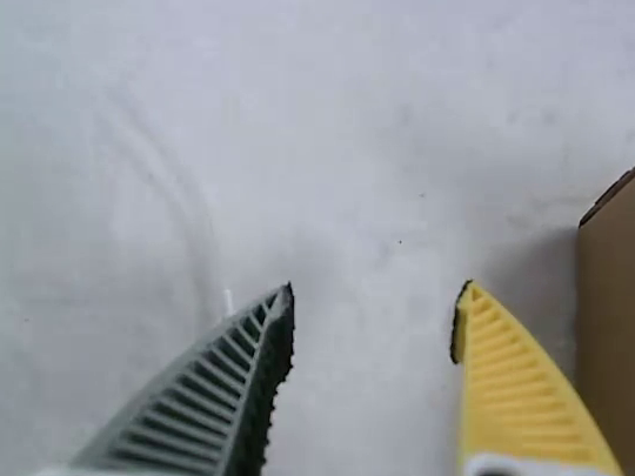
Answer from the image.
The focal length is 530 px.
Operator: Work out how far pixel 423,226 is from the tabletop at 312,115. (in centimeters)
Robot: 6.7 cm
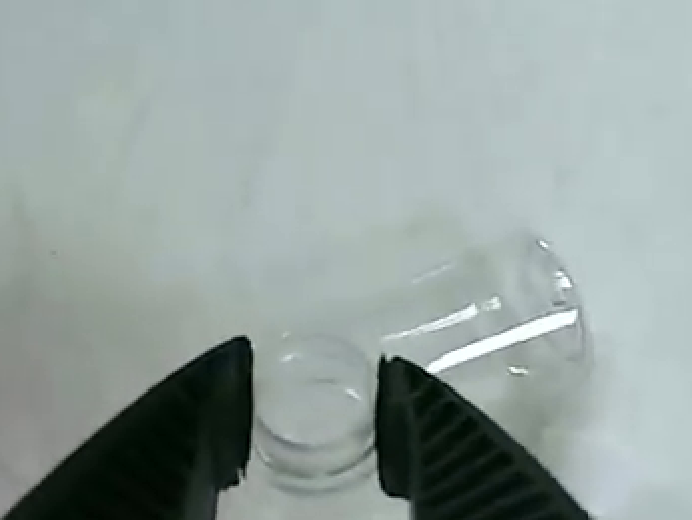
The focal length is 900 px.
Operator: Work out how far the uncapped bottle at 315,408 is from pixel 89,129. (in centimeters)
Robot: 9.0 cm
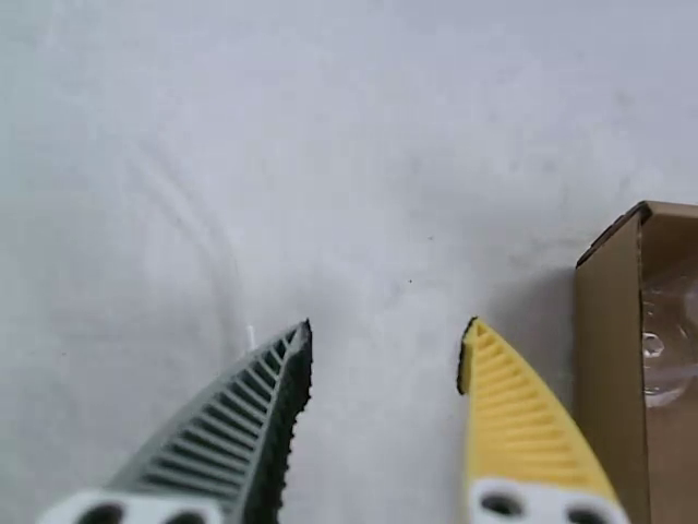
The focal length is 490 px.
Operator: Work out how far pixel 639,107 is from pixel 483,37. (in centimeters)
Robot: 8.2 cm
